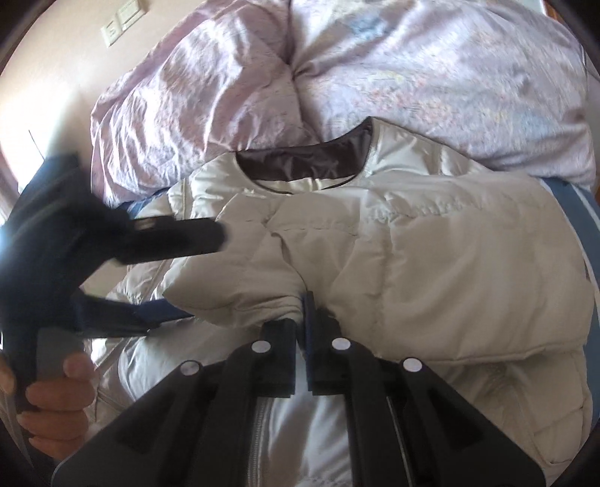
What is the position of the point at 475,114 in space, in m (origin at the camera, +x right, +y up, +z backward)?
(0.211, 0.156, -0.181)

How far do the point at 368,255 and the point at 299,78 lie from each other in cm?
28.8

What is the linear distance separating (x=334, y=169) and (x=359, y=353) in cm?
22.6

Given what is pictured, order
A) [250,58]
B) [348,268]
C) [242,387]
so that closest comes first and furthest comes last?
[242,387] → [348,268] → [250,58]

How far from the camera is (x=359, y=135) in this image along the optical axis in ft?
0.828

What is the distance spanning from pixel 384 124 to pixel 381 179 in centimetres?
8.0

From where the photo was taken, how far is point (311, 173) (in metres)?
0.267

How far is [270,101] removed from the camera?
0.261 meters

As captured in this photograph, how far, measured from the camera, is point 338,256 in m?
0.141

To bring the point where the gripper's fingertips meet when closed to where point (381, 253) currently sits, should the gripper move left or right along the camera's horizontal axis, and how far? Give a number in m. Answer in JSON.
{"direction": "right", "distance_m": 0.048}

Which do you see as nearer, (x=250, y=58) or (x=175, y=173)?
(x=250, y=58)

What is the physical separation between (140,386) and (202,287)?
106 millimetres

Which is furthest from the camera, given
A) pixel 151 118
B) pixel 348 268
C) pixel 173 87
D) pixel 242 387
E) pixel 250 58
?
pixel 151 118

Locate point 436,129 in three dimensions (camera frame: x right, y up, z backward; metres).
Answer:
(0.165, 0.139, -0.216)

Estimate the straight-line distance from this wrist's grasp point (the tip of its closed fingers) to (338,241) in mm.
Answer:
50

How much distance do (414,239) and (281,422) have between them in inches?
5.23

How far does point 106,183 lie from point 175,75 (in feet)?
1.007

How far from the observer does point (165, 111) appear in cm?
27.5

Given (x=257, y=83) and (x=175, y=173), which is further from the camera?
(x=175, y=173)

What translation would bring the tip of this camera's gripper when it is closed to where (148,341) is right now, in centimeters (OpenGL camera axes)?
(-12.1, -4.0, -1.3)

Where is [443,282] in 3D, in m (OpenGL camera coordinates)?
(0.079, -0.021, -0.109)

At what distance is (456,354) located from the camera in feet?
0.284

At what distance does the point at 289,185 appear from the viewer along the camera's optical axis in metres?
0.269

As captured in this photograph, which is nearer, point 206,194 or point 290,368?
point 290,368

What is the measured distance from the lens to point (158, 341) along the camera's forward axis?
0.141 metres

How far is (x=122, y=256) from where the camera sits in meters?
0.074

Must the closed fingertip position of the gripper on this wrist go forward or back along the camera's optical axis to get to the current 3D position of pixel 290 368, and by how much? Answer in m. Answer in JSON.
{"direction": "back", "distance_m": 0.055}
